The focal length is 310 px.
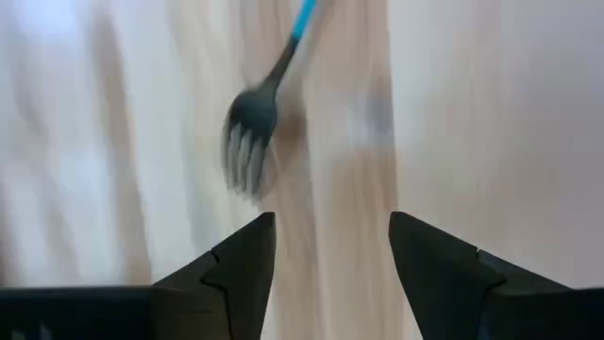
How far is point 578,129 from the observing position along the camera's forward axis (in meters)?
0.113

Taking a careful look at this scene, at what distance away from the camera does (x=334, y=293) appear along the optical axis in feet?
0.547

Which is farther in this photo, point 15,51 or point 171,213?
point 15,51

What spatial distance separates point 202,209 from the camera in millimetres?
197

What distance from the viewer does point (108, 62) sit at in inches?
8.34

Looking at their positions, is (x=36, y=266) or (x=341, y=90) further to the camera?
(x=36, y=266)

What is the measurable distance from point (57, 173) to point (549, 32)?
1.122ft

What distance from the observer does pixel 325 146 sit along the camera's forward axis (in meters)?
0.155

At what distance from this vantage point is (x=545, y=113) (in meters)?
0.116

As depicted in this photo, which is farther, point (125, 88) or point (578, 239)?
point (125, 88)

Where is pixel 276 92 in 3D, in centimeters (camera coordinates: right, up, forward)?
(-1.5, 4.2, 16.0)

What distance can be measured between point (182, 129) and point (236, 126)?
4.8 centimetres

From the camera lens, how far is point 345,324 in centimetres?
16.7

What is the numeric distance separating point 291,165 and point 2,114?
0.301m

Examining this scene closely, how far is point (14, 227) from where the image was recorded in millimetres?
307

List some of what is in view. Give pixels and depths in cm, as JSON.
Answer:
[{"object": "fork", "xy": [252, 127], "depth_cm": 16.2}]

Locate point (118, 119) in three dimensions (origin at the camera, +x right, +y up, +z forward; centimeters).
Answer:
(-13.3, 3.8, 21.7)

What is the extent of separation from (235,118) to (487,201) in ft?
0.422
